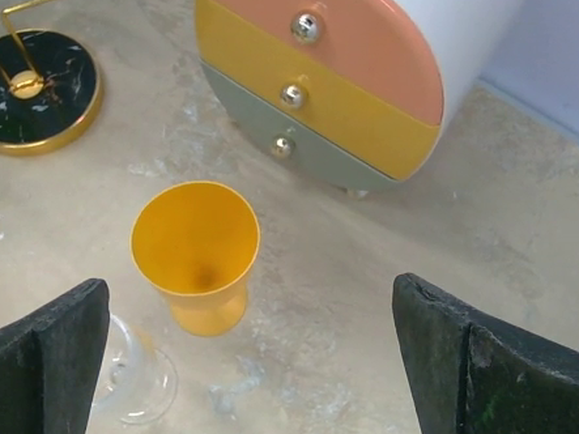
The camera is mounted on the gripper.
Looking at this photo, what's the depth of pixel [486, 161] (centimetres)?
57.7 centimetres.
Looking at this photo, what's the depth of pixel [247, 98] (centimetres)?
47.6 centimetres.
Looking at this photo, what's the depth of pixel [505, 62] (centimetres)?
61.2 centimetres.
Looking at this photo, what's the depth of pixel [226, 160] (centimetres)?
54.6 centimetres.
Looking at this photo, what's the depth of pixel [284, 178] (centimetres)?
54.3 centimetres.
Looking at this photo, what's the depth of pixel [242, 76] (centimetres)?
45.4 centimetres.
